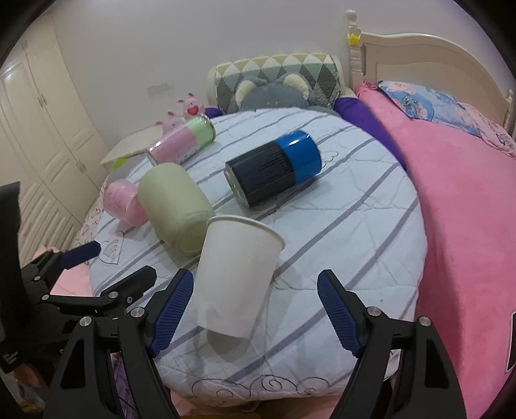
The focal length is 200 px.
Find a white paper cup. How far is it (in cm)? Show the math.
Position in the image: (241, 249)
Endpoints: (199, 264), (268, 286)
Span in pixels = sqrt((268 - 199)**2 + (286 - 264)**2) = 72 px
Physical span ~ 5.8 cm
Depth = focal length * physical span / span in pixels = 200 * 5.8 / 72 = 16.1 cm
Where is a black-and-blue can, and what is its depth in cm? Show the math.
Position in the image: (278, 165)
Endpoints: (263, 145), (285, 190)
Span in pixels = sqrt((285 - 263)**2 + (190 - 145)**2) = 50 px
Physical span ~ 5.9 cm
Depth = focal length * physical span / span in pixels = 200 * 5.9 / 50 = 23.6 cm
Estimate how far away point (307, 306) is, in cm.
16.0
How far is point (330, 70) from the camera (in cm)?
74.0
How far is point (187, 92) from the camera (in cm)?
110.7
